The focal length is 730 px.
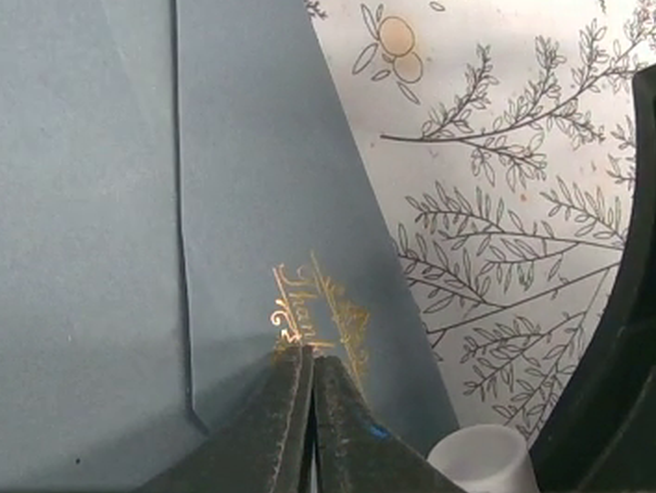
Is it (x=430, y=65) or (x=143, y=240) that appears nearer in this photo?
(x=143, y=240)

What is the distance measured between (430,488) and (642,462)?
0.050 meters

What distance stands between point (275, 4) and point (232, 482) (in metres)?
0.112

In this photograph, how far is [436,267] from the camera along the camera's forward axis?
0.175 metres

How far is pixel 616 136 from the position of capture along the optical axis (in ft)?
0.701

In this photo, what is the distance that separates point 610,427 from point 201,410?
0.079m

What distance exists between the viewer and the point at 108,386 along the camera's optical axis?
0.133m

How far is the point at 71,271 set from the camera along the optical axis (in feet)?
0.432

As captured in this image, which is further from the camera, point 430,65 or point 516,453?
point 430,65

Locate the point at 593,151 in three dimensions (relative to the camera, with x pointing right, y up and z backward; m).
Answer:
(0.075, 0.027, -0.208)

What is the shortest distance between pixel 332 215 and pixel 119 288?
50 millimetres

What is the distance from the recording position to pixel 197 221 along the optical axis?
14.5 centimetres

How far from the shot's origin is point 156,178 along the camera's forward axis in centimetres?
14.2

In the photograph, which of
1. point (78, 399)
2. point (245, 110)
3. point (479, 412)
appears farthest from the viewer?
point (479, 412)

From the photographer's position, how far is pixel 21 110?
130 mm

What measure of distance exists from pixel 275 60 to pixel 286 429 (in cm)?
8.8

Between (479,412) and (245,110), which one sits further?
(479,412)

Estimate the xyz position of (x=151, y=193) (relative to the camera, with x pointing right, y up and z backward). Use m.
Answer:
(-0.034, 0.010, -0.141)

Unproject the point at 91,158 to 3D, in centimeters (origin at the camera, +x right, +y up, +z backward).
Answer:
(-4.4, 1.6, -13.6)

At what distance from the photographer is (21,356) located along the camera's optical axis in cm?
12.6

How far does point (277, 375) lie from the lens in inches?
4.95

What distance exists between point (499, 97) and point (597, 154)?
39mm

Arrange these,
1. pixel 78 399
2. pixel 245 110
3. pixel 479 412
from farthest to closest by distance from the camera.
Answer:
pixel 479 412 > pixel 245 110 > pixel 78 399
